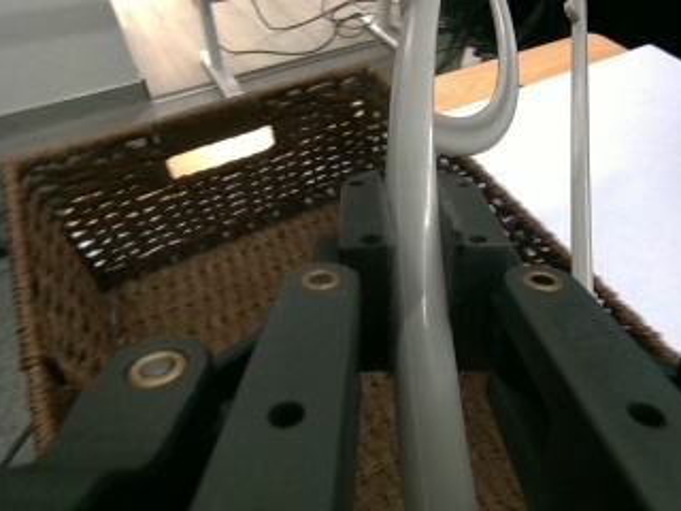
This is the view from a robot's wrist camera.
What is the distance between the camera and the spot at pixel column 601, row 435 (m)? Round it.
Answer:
0.05
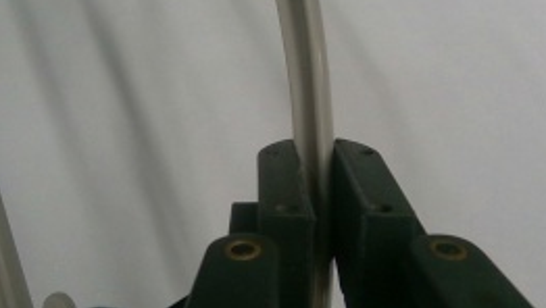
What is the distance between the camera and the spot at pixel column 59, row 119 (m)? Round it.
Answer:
0.21
